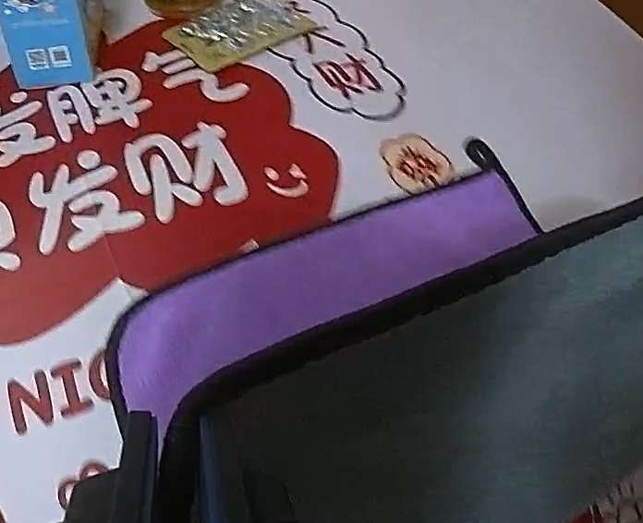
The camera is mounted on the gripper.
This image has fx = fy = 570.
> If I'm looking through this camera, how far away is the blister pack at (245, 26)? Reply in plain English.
The range from the camera to the blister pack at (245, 26) is 45.1 cm.
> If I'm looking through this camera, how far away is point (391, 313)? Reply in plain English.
The range from the camera to point (391, 313) is 14.5 cm.
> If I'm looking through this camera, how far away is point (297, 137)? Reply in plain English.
The range from the camera to point (297, 137) is 39.1 cm.
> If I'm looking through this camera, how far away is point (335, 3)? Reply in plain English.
The range from the camera to point (335, 3) is 49.9 cm.
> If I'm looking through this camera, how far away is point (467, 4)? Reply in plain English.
The range from the camera to point (467, 4) is 53.3 cm.
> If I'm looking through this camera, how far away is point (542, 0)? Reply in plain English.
The range from the camera to point (542, 0) is 56.8 cm.
